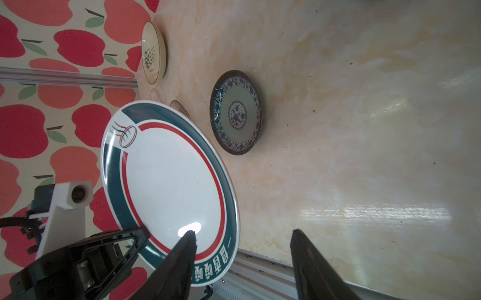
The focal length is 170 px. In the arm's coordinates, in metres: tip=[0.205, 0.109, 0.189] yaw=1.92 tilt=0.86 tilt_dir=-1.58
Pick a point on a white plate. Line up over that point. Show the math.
White plate: at (169, 182)
Where the gripper would land: (343, 165)
Gap right in the image ≈ -0.117 m
Gap up in the image ≈ -0.005 m
Image right, in the arm's axes = (cos(yaw), sin(yaw)) = (cos(1.92), sin(1.92)) = (-0.342, 0.940)
Image up, in the arm's axes = (-sin(yaw), cos(yaw)) = (-0.940, -0.342)
Move = gap right × image right + gap up × image up = -0.117 × (-0.342, 0.940) + (-0.005) × (-0.940, -0.342) = (0.045, -0.108) m
New position = tip + move = (0.205, 0.109) + (0.045, -0.108) = (0.250, 0.001) m
Distance to move = √(0.045² + (-0.108)²) = 0.117 m
Already lined up (within 0.02 m)? 0.117 ≥ 0.02, so no
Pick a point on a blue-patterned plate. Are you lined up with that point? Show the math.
Blue-patterned plate: at (236, 112)
Where the gripper would land: (343, 165)
Gap right in the image ≈ -0.198 m
Gap up in the image ≈ 0.058 m
Image right, in the arm's axes = (cos(yaw), sin(yaw)) = (cos(1.92), sin(1.92)) = (-0.342, 0.940)
Image up, in the arm's axes = (-sin(yaw), cos(yaw)) = (-0.940, -0.342)
Move = gap right × image right + gap up × image up = -0.198 × (-0.342, 0.940) + 0.058 × (-0.940, -0.342) = (0.013, -0.206) m
New position = tip + move = (0.205, 0.109) + (0.013, -0.206) = (0.218, -0.097) m
Distance to move = √(0.013² + (-0.206)²) = 0.206 m
Lined up (within 0.02 m)? 0.206 ≥ 0.02, so no
